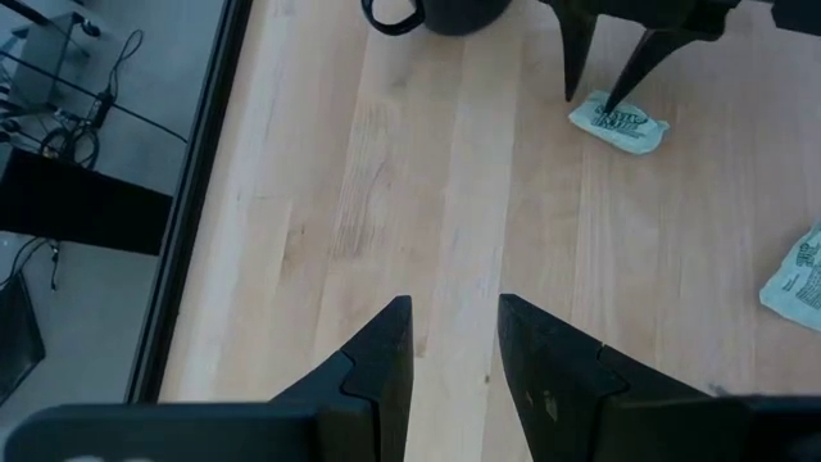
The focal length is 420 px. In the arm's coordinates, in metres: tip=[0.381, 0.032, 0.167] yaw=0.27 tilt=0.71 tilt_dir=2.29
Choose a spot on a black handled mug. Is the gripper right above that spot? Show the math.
Black handled mug: pixel (443, 23)
Going straight down, the gripper lands at: (527, 336)
Error right in the picture: about -0.046 m
Error up in the picture: about 0.244 m
Picture right, in the arm's axes = (cos(yaw), sin(yaw)) = (cos(0.27), sin(0.27)) = (0.964, 0.267)
Picture up, in the arm's axes = (-sin(yaw), cos(yaw)) = (-0.267, 0.964)
Move = error right * picture right + error up * picture up = -0.046 * (0.964, 0.267) + 0.244 * (-0.267, 0.964) = (-0.109, 0.223) m
New position = tip + move = (0.381, 0.032) + (-0.109, 0.223) = (0.272, 0.255) m
Distance to move = sqrt((-0.109)^2 + 0.223^2) = 0.248 m
Lined up (within 0.02 m)? 0.248 >= 0.02, so no
